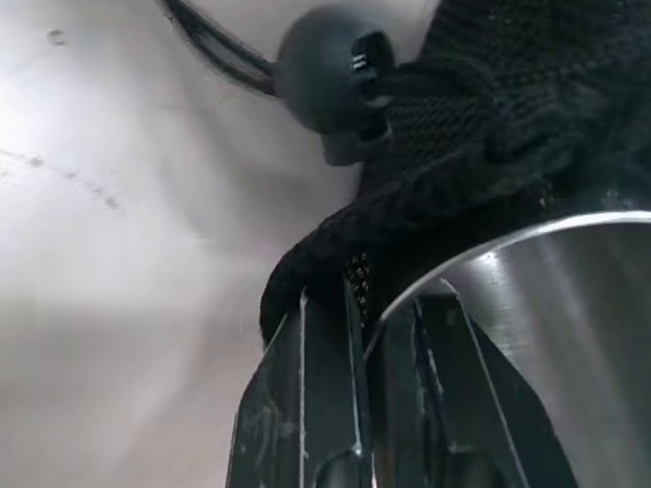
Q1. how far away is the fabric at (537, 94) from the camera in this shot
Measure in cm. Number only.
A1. 7.2

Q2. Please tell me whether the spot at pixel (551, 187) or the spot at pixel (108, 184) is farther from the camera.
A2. spot at pixel (108, 184)

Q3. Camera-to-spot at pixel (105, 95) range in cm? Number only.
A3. 9.5

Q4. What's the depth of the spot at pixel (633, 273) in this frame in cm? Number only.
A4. 10.6

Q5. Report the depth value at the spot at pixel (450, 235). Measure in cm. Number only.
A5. 7.5

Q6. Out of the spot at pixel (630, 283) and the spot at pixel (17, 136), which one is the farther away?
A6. spot at pixel (630, 283)

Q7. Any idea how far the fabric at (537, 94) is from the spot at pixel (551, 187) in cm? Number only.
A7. 1.2

